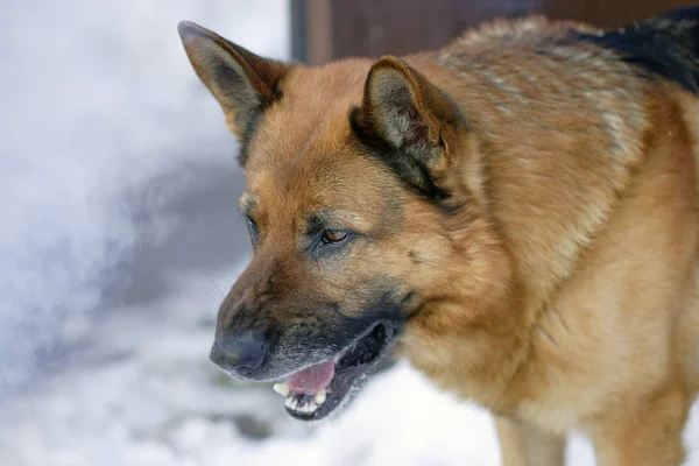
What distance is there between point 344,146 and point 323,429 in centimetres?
178

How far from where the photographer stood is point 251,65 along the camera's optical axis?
2.57 m

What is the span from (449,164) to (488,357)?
0.69m

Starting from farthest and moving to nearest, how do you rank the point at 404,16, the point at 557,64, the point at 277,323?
1. the point at 404,16
2. the point at 557,64
3. the point at 277,323

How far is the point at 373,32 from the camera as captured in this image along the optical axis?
4.88 metres

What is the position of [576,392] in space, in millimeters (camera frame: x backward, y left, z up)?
(-2402, -738, -518)

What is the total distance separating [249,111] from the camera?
269cm

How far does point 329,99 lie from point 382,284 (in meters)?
0.65

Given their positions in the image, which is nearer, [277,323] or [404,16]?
[277,323]

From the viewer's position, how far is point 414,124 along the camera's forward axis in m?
2.16

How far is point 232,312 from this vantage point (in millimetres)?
2238

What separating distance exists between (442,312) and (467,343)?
0.16m

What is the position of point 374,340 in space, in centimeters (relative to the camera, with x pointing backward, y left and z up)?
(-246, -8, -36)

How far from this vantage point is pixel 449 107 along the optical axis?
2.17 m

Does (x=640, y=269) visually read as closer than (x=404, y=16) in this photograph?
Yes

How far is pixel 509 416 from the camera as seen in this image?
2641mm

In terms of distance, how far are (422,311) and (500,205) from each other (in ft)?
1.39

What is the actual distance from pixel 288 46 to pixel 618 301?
3.87 metres

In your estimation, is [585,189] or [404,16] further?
[404,16]

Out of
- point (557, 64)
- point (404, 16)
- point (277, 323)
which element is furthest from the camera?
point (404, 16)

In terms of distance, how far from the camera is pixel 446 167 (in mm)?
2211

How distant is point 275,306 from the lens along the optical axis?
87.3 inches

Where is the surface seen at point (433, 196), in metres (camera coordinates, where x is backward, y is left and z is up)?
(-2.26, -0.26, 0.11)
